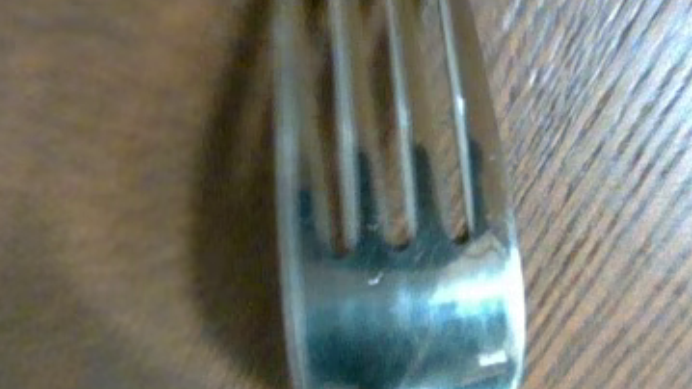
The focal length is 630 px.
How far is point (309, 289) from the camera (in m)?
0.074
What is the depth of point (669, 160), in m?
0.080
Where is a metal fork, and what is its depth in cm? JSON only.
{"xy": [403, 311], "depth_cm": 7.4}
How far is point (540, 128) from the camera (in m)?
0.078
